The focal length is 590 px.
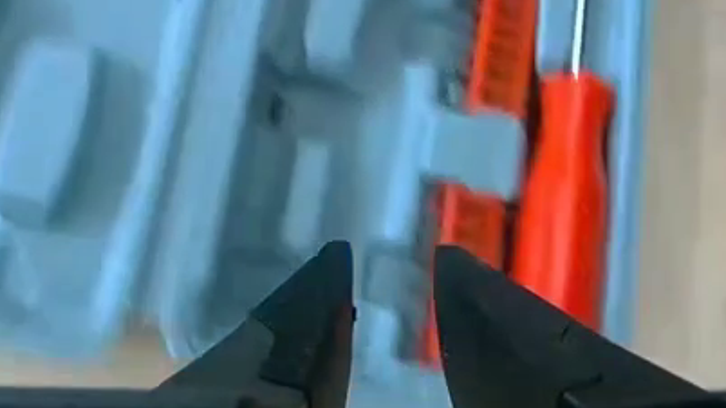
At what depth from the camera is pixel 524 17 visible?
187mm

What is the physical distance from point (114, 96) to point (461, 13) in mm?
110

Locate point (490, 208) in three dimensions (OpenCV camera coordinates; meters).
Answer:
(0.037, 0.001, 0.174)

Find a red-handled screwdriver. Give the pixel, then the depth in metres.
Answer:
[562,190], 0.174 metres

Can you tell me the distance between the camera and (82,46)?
167 millimetres

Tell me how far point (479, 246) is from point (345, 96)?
0.060m

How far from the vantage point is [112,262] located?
0.516 feet

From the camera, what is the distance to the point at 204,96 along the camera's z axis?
16.4cm

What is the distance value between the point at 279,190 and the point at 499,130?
6.9cm

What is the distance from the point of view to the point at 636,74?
186 millimetres

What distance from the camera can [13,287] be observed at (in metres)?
0.152

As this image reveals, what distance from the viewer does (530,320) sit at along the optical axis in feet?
0.248

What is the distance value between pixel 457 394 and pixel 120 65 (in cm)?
13.5

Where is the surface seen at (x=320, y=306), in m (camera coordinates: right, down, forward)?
(-0.006, 0.014, 0.079)

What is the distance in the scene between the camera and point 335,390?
0.260 feet
